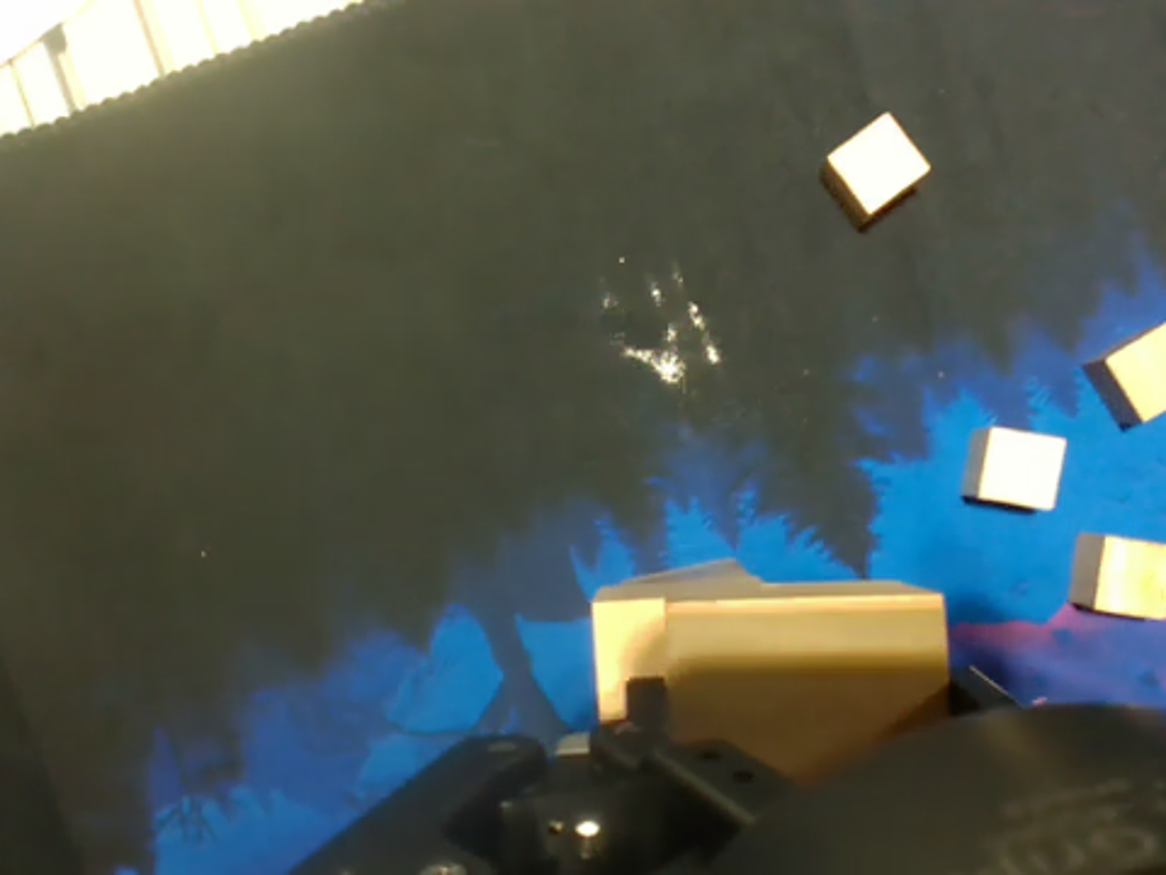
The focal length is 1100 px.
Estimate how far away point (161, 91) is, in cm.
49.6
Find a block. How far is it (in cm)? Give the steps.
Location: (1014, 458)
Edges: (1007, 503), (1020, 431)
Span in the image = sqrt((1020 - 1007)^2 + (503 - 431)^2) = 73 px
Actual span ≈ 3.0 cm
Depth = focal length * actual span / span in the image = 1100 * 3.0 / 73 = 45.2 cm
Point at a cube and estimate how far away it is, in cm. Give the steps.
Location: (1121, 579)
Edges: (1117, 613), (1129, 541)
Span in the image = sqrt((1129 - 1117)^2 + (613 - 541)^2) = 73 px
Actual span ≈ 2.9 cm
Depth = focal length * actual span / span in the image = 1100 * 2.9 / 73 = 43.7 cm
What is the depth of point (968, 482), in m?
0.469
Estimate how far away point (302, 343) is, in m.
0.490
